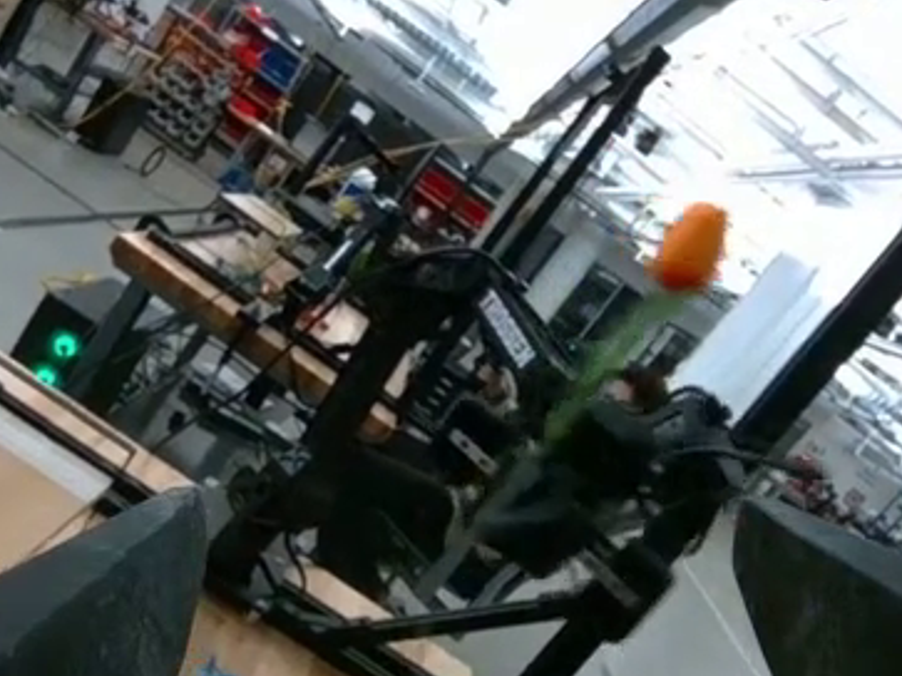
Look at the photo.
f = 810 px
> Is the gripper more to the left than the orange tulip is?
yes
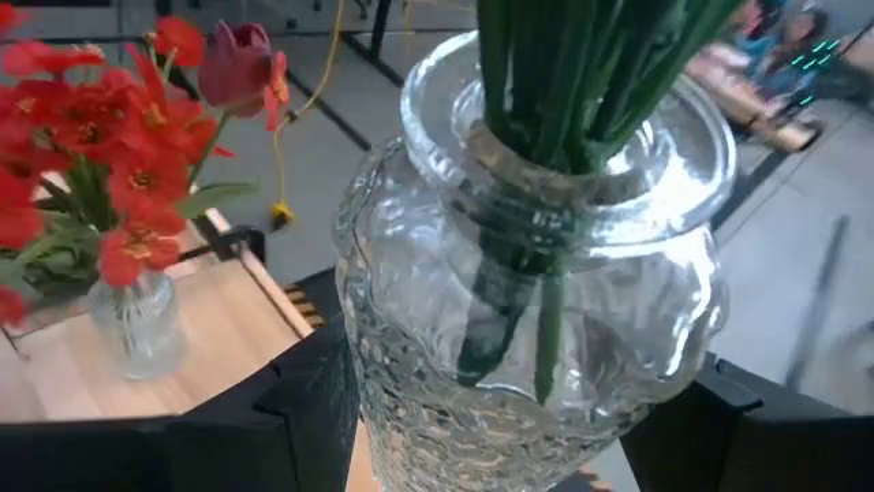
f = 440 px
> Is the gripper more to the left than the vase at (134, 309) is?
no
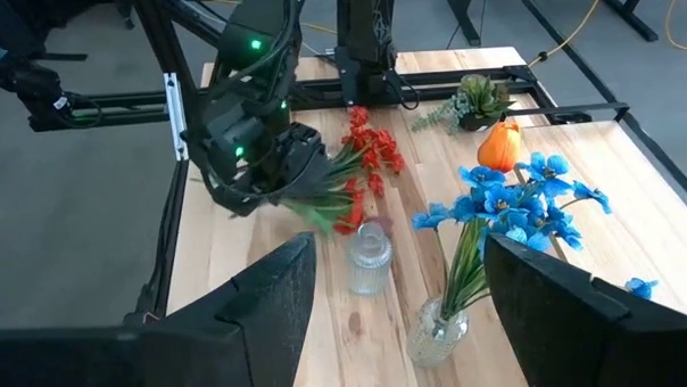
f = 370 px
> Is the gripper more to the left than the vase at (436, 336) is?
yes
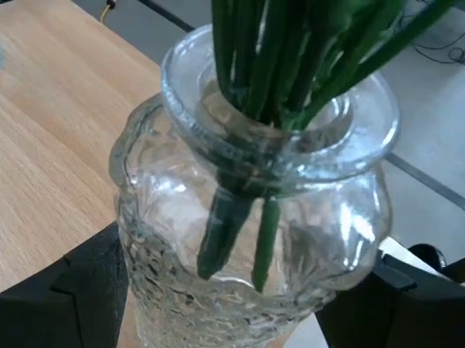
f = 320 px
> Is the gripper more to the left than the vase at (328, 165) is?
yes
